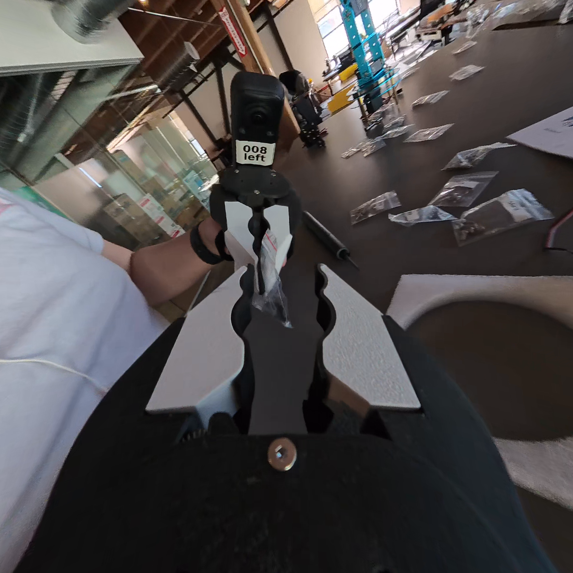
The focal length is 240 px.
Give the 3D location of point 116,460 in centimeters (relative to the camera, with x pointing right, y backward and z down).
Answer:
(-3.7, -5.3, 3.8)

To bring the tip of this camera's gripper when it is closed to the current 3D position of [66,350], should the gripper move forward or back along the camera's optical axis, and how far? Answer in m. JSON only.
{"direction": "forward", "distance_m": 0.032}

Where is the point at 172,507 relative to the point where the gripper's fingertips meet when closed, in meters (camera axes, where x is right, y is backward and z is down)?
(-0.019, 0.110, 0.053)

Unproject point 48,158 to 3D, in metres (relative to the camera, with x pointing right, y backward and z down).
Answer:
(-3.803, -3.836, -2.050)

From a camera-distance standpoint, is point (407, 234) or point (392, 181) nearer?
point (407, 234)

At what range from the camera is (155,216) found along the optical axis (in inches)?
113.03

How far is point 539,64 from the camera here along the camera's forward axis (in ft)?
1.171

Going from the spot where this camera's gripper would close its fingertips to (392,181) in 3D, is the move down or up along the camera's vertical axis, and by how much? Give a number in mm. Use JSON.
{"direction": "up", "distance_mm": 136}

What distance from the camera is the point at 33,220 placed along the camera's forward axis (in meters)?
0.222

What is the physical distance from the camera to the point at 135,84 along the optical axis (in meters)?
3.394

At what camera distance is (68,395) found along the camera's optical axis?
18.7 centimetres

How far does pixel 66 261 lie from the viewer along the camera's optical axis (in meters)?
0.216

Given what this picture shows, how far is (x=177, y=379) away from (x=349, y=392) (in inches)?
1.94

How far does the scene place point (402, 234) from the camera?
256 mm

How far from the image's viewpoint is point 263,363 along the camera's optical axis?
0.232 m

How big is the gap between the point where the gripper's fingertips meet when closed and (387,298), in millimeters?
109

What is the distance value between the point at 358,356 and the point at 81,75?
504.4 cm

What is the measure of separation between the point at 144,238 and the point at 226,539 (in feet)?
10.203

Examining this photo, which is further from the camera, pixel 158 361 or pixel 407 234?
pixel 407 234

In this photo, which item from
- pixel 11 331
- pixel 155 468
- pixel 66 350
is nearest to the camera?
pixel 155 468

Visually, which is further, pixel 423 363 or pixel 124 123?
pixel 124 123

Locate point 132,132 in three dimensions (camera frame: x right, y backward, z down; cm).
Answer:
(-191.1, -298.6, -191.1)

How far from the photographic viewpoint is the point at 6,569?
13.1 centimetres

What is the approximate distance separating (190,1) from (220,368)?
765.2 cm

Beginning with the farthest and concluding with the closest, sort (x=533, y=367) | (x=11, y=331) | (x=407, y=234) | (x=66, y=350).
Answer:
(x=407, y=234)
(x=66, y=350)
(x=11, y=331)
(x=533, y=367)

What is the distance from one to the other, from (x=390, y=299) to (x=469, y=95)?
1.471ft

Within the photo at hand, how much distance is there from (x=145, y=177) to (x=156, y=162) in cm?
34.1
